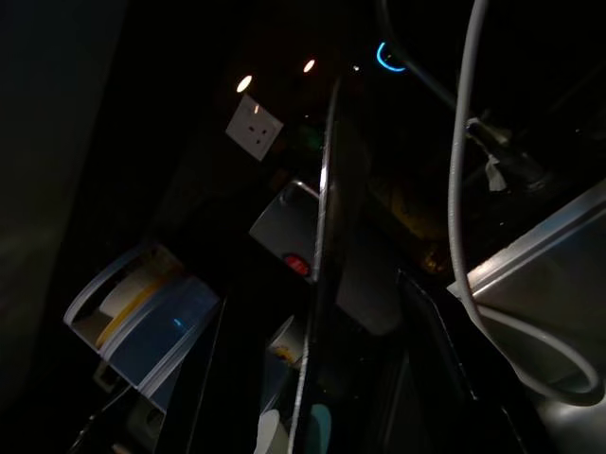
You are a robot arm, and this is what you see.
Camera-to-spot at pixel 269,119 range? 586 mm
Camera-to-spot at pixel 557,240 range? 385 mm
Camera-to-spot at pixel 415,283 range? 93 mm
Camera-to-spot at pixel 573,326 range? 398 mm
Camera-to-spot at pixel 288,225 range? 481 mm
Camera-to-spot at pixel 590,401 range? 326 mm
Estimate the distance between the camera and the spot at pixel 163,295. 681 mm
